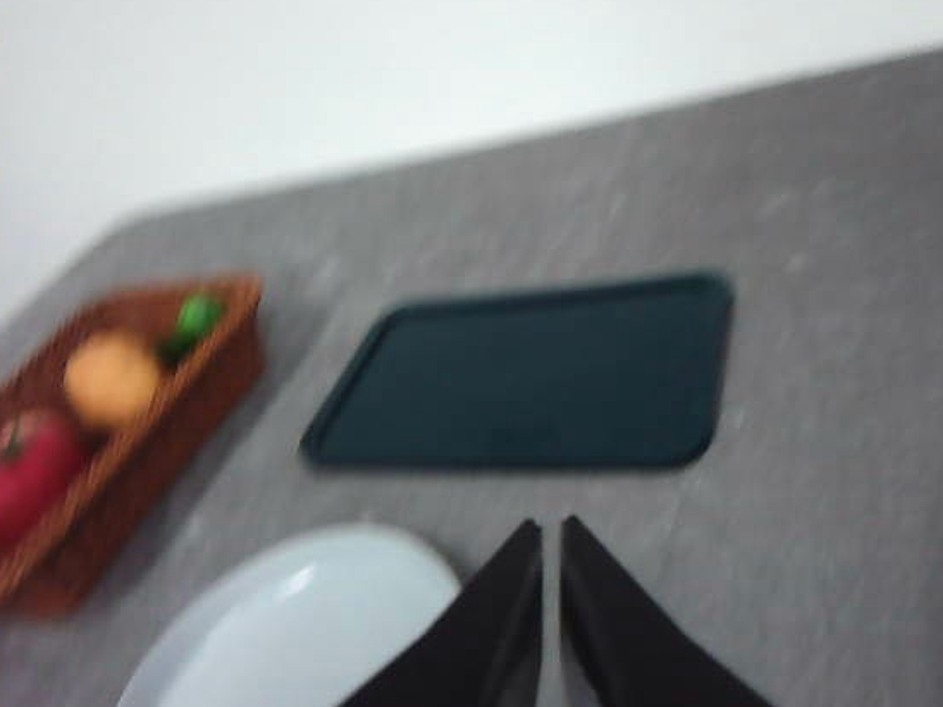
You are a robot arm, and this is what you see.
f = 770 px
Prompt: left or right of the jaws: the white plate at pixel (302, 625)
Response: Left for the white plate at pixel (302, 625).

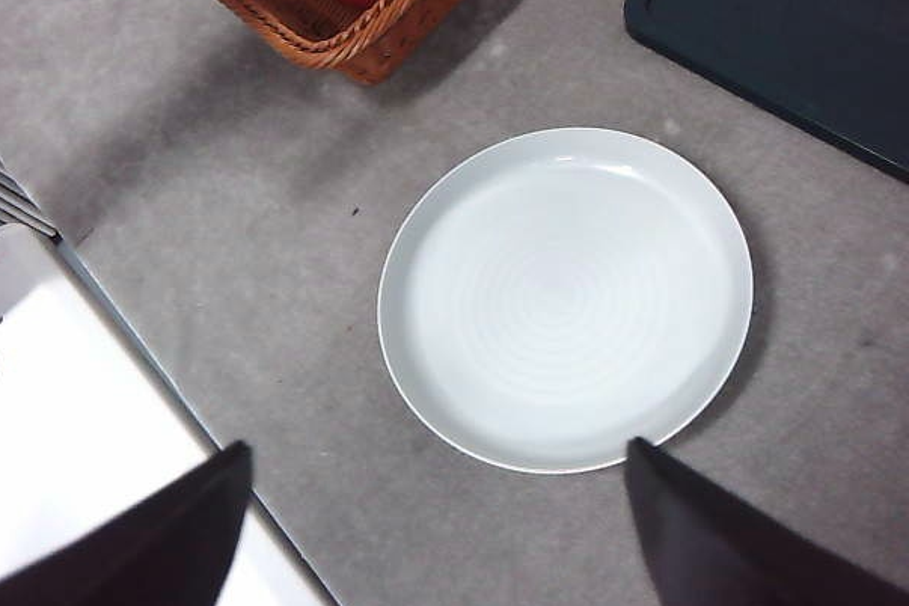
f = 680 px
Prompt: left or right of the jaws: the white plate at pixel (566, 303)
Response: Right for the white plate at pixel (566, 303).

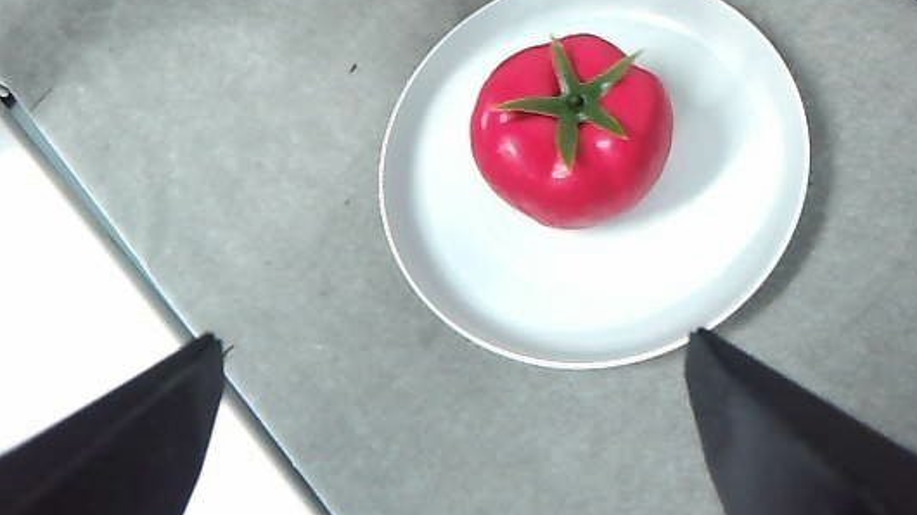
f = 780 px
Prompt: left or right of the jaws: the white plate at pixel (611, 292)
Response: Right for the white plate at pixel (611, 292).

